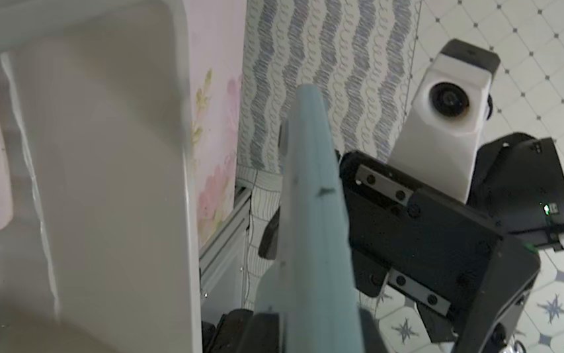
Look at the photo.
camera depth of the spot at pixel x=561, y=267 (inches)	28.9
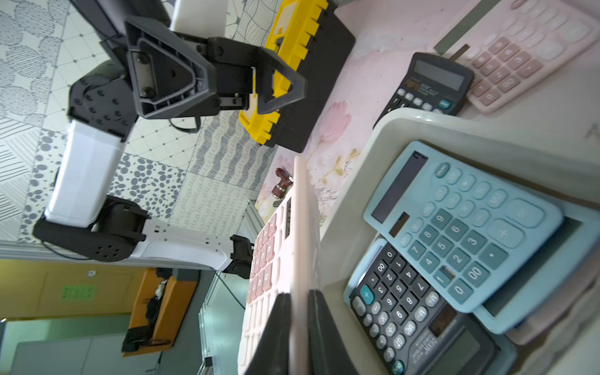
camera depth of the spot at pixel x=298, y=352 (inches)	2.8
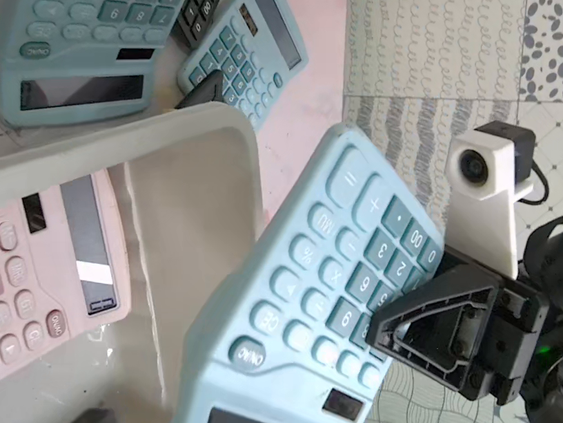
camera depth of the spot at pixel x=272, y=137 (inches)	22.6
